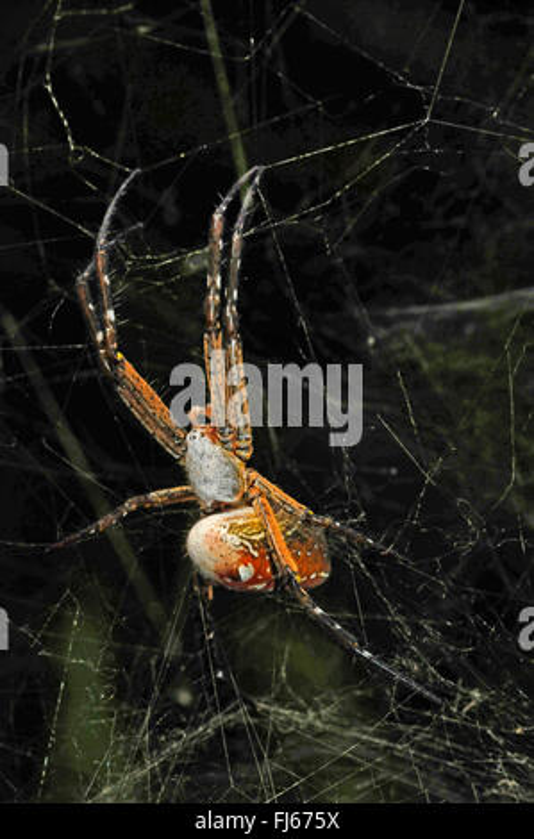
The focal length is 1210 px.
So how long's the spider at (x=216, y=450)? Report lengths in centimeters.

Best guess, 5.0 cm.

